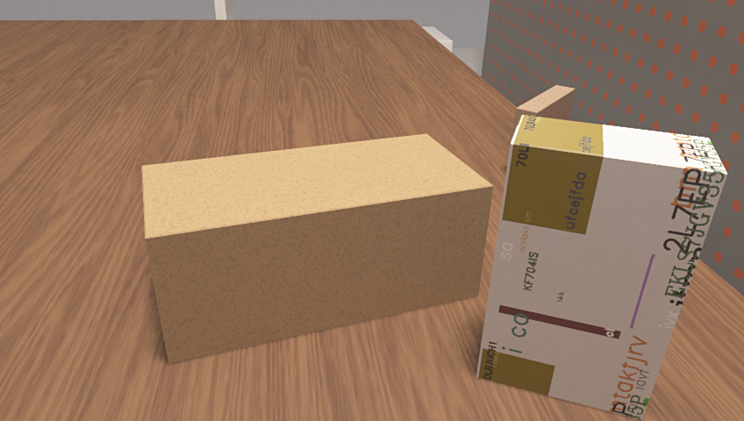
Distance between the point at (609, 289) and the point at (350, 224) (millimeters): 149 mm
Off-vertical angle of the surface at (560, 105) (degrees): 0 deg
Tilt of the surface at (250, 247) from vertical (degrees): 0 deg
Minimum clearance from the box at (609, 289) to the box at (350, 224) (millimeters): 36 mm
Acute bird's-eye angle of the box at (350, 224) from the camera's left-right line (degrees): 21 deg
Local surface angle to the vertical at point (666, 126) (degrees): 0 deg
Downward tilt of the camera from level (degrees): 28 deg
